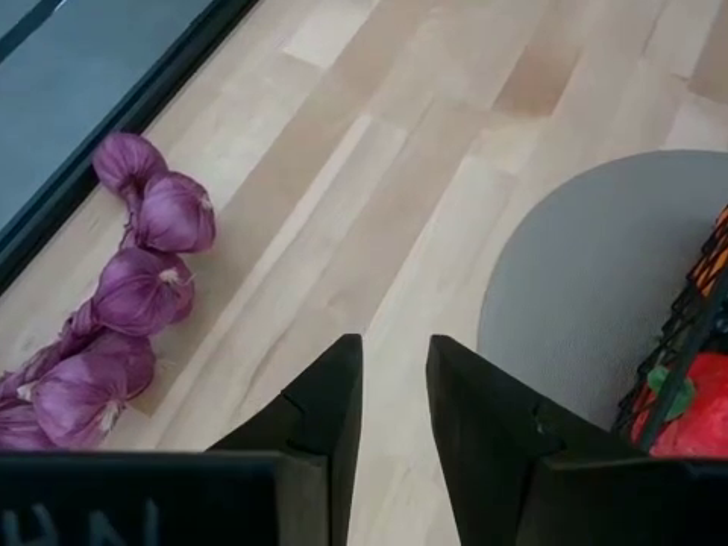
Q1. Could you work out the distance between the surface at (x=290, y=99) and the mat at (x=589, y=296)? A rough figure will do.
A1. Looks like 29 cm.

Q2. Check which of the surface at (x=44, y=308) and the surface at (x=454, y=47) is farther from the camera.
A2. The surface at (x=454, y=47) sits farther back.

Q3. The mat at (x=589, y=296) is how far from the camera? A rough figure will do.
A3. Close to 36 cm.

Q4. If I drew a straight line from the surface at (x=255, y=298) to the surface at (x=49, y=140), how long would it be? A rough figure will do.
A4. My estimate is 149 cm.

Q5. closer one? the surface at (x=255, y=298) / the surface at (x=290, y=99)
A5. The surface at (x=255, y=298) is nearer.

